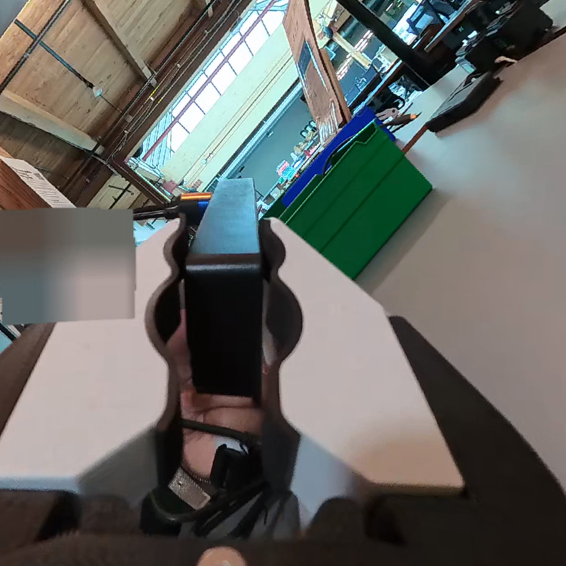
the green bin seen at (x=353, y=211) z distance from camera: 20.5 inches.
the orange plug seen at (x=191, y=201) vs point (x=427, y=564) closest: Point (x=427, y=564).
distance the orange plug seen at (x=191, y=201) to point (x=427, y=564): 8.7 inches.
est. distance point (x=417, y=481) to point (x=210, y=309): 2.7 inches.
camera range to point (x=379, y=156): 20.4 inches.
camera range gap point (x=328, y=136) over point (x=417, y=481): 52.0 inches.
